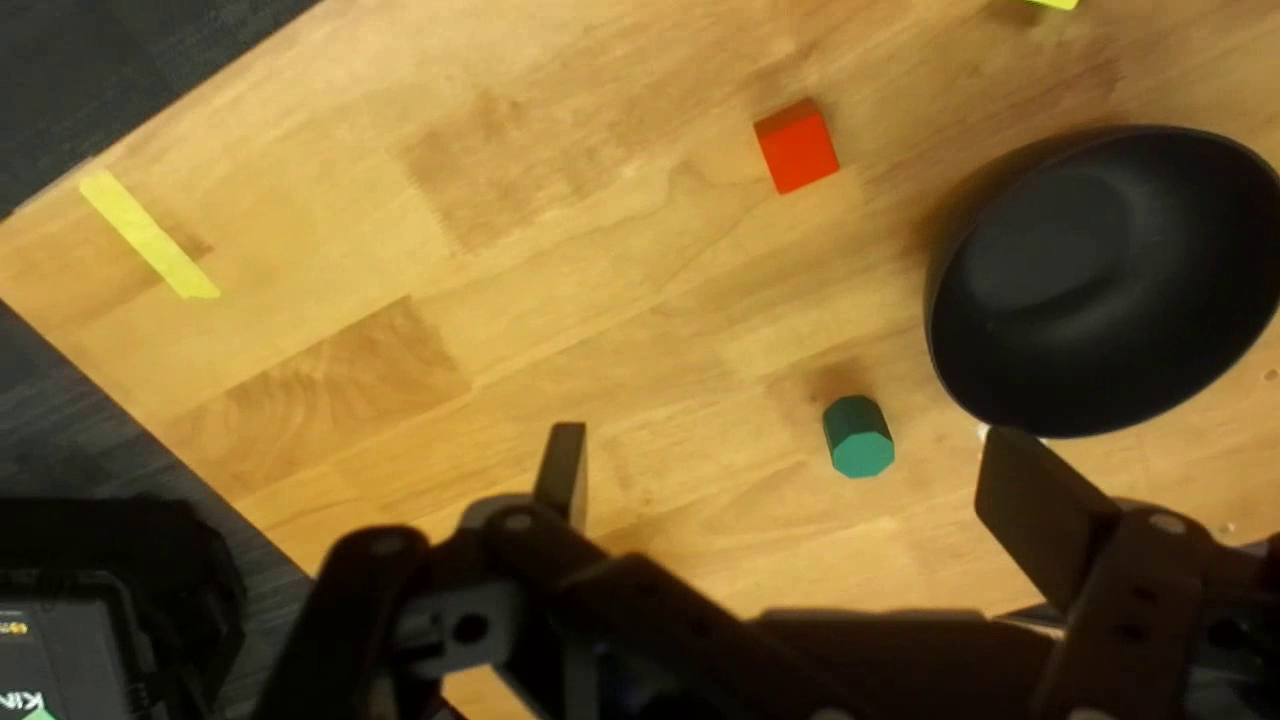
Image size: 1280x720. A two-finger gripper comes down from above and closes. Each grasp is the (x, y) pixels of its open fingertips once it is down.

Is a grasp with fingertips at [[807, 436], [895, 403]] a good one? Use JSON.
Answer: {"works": true}

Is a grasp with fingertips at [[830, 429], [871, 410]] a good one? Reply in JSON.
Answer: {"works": false, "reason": "too_narrow"}

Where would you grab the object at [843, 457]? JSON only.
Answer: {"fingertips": [[809, 439], [899, 412]]}

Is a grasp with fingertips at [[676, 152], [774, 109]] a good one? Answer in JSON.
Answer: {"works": false, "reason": "finger_hits_object"}

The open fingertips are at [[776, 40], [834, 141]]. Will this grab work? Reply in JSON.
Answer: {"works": false, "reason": "finger_hits_object"}

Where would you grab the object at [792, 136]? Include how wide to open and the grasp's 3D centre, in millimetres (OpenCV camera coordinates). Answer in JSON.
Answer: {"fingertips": [[744, 165], [842, 119]], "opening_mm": 54, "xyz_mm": [79, -116, 384]}

